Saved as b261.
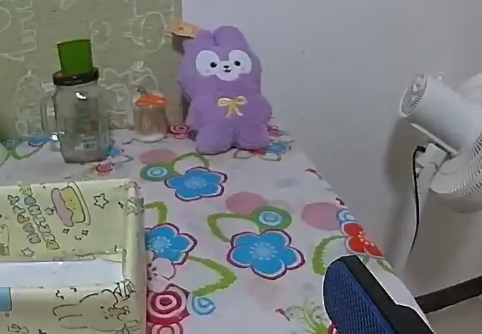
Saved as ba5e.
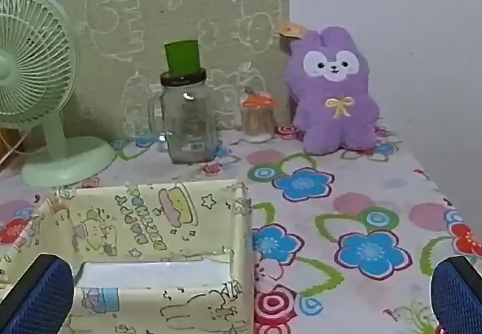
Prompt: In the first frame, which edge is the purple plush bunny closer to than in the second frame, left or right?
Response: left

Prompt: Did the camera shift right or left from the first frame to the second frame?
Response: left

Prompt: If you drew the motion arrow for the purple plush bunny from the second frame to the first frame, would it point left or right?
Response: left

